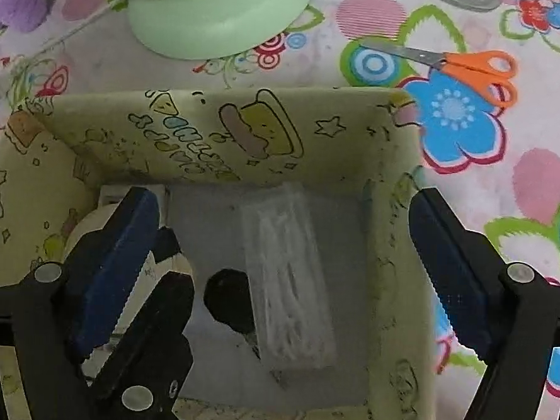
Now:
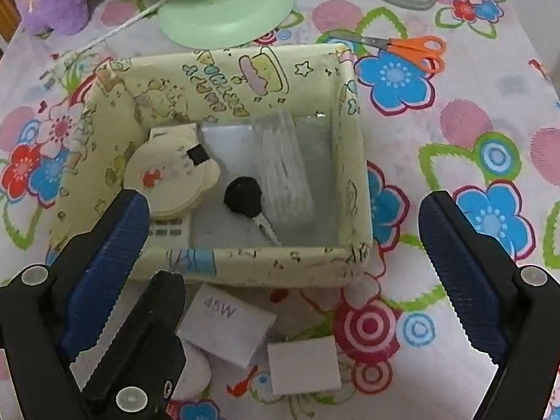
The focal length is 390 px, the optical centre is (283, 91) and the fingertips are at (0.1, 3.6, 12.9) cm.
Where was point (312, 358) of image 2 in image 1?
out of view
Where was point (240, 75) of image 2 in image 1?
[222, 132]
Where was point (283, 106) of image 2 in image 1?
[293, 172]
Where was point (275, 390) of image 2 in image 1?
out of view
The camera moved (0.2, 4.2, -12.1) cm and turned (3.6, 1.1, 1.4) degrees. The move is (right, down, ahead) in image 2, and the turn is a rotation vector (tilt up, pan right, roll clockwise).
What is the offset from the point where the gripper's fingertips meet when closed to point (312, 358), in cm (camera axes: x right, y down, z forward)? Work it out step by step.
In image 1: out of view, so can't triangulate
Estimated depth ≈ 20.9 cm
Right of the camera ≈ 1.9 cm
Down from the camera ≈ 17.3 cm
From the fingertips = (right, down, depth) − fingertips = (1.9, 17.3, 20.9) − (0.1, 3.6, 12.9) = (1.8, 13.7, 8.0) cm
Between the fingers? no
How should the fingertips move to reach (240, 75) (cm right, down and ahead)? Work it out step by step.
In image 1: (222, 132)
Lens distortion: small
Without the rotation = (222, 132) rotated by (-3.6, -1.1, -1.4) degrees = (215, 159)
Parallax in y = 159 − 75 = 84 px
Pixels from centre = 159 − 91 = 68 px
Depth = (focal length × move down − pixels from centre × move ahead) ÷ parallax = (390 × 4.2 − 68 × (-12.1)) ÷ 84 = (1638 − (-822.8)) ÷ 84 = 2460.8 ÷ 84 = 29.3 cm
Right of the camera = (x − centre x) × depth ÷ focal length = (240 − 283) × 29.3 ÷ 390 = -3.2 cm
Down from the camera = (y − centre y) × depth ÷ focal length = (75 − 91) × 29.3 ÷ 390 = -1.2 cm
From the fingertips = (right, down, depth) − fingertips = (-3.2, -1.2, 29.3) − (0.1, 3.6, 12.9) = (-3.3, -4.8, 16.4) cm
Between the fingers? no
